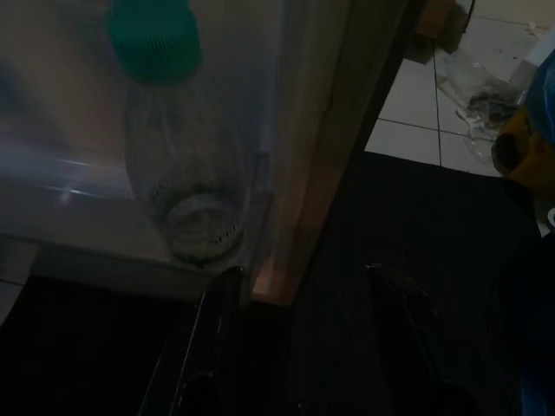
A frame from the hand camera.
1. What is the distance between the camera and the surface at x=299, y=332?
507mm
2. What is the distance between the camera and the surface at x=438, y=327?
77mm
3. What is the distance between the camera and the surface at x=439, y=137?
801mm
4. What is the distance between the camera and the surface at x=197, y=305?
84mm
